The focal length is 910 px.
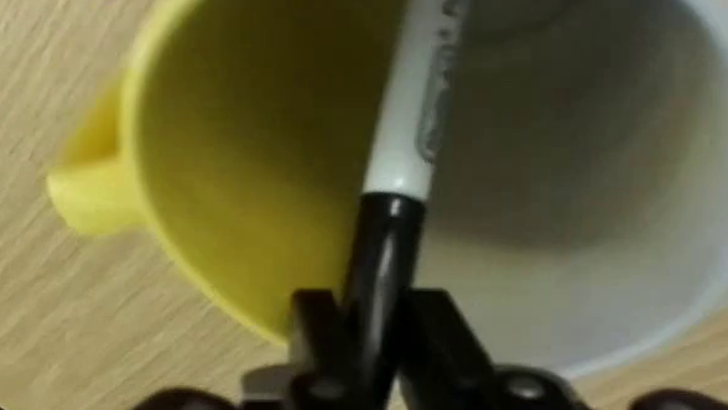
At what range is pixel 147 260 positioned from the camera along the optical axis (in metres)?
0.313

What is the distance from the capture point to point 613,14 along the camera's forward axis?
217 mm

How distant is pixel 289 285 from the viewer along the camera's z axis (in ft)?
0.571

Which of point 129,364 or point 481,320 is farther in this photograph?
point 129,364

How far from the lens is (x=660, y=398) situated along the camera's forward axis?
0.436 ft

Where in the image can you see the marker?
(403, 167)

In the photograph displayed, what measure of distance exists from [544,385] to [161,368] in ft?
0.809

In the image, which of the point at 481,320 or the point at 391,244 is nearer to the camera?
the point at 391,244

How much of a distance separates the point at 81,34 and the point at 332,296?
0.451ft

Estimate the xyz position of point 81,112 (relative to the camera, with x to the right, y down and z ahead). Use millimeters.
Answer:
(-88, -29, 275)

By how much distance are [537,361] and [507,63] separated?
9.0 cm

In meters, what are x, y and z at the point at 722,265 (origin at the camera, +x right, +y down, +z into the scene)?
(0.055, 0.010, 0.151)

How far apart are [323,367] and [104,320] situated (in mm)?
227

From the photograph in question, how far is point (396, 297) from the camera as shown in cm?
15.8

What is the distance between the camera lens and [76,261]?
0.321 m

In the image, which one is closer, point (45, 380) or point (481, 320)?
point (481, 320)

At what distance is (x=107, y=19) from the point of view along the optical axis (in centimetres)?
25.2

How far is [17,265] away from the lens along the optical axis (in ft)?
1.074
